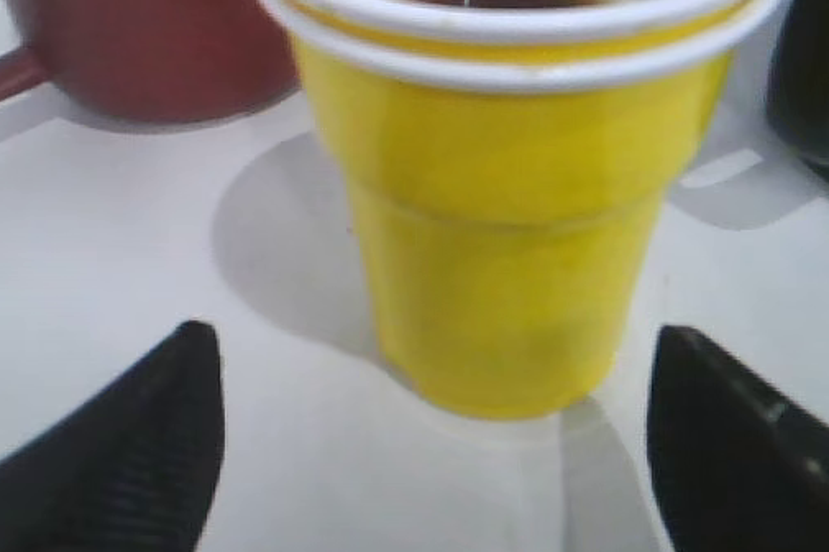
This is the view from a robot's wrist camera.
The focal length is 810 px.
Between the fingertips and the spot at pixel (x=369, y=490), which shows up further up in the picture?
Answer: The fingertips are further up in the picture.
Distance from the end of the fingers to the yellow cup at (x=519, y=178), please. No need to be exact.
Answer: It's 0.04 metres.
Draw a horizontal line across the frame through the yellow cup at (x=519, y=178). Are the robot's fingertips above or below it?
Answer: In the frame, the robot's fingertips are below the yellow cup at (x=519, y=178).
